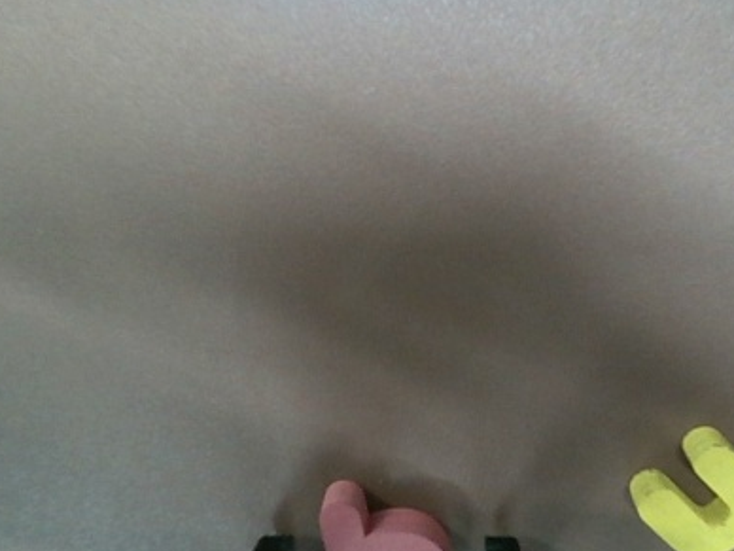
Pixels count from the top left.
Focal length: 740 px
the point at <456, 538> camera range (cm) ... 15.2
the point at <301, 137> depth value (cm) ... 12.8
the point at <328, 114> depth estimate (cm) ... 12.6
